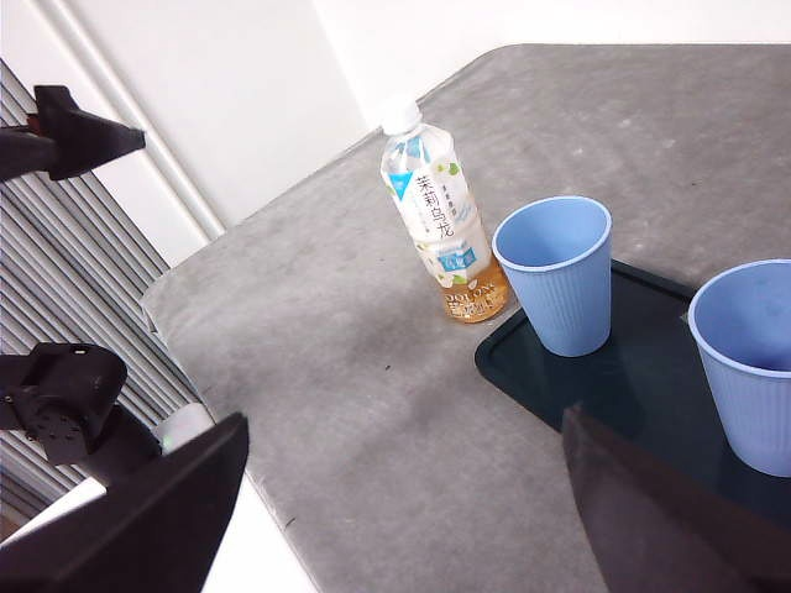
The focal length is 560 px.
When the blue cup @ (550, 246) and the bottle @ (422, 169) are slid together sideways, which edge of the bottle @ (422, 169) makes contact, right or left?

right

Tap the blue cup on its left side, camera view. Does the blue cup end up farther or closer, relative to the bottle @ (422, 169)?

farther

